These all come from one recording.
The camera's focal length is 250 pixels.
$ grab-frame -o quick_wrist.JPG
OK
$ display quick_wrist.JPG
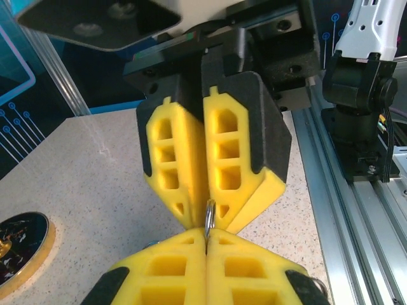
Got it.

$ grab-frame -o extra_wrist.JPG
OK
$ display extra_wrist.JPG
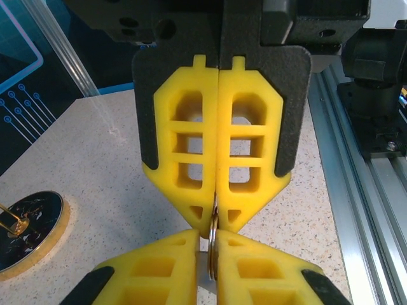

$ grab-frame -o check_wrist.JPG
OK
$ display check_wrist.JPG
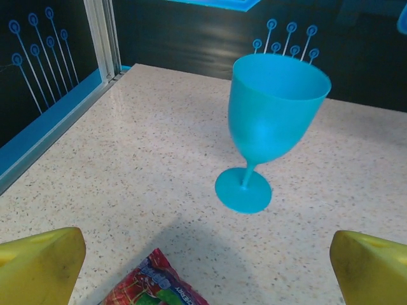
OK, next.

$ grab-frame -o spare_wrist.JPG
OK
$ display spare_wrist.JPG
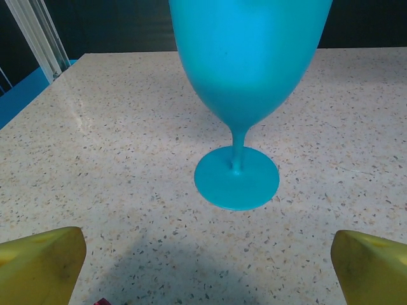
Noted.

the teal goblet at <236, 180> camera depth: 214mm.
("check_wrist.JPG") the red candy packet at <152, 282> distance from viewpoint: 212mm.
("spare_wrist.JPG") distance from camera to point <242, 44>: 106mm.
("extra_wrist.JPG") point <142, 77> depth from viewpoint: 77mm.
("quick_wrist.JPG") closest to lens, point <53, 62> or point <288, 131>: Point <288, 131>.
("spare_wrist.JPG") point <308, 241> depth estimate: 175mm.
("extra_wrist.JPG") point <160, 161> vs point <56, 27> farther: Point <56, 27>.
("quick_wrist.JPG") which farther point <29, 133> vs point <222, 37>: Point <29, 133>.
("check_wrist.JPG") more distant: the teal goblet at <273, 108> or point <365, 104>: Point <365, 104>.
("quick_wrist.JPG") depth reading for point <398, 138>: 407mm.
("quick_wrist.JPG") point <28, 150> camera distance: 686mm.
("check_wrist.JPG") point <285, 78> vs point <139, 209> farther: Point <139, 209>.
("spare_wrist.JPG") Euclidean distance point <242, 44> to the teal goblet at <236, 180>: 130mm.
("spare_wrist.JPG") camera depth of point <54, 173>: 239mm.
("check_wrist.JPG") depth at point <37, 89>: 411mm.
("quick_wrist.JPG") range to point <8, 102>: 644mm.
